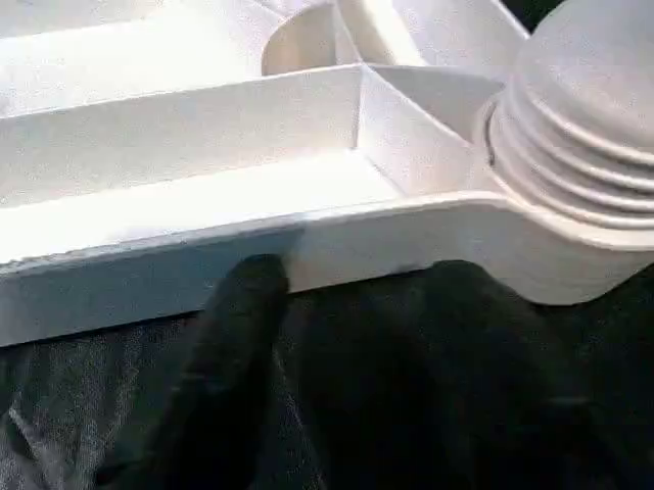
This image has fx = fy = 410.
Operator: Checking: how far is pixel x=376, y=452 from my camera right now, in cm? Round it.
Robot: 12 cm.
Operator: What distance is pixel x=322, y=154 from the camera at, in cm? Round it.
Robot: 19 cm.
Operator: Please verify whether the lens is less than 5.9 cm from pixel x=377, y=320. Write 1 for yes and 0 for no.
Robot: 0
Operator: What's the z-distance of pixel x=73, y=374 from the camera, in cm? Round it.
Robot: 13 cm.
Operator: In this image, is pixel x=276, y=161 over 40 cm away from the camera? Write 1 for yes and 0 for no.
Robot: 0
